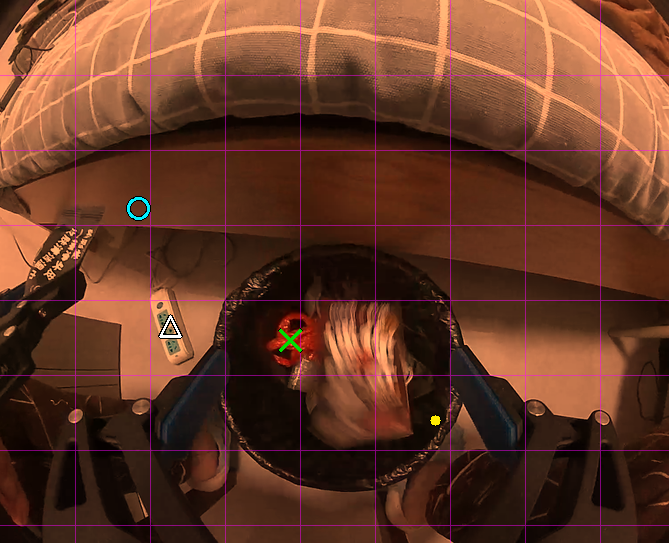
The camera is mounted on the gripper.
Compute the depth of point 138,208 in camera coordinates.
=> around 27.4cm
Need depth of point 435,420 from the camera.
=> around 25.5cm
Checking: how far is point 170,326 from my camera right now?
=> around 51.5cm
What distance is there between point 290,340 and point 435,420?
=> around 22.1cm
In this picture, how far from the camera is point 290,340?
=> around 37.6cm
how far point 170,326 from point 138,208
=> around 33.3cm
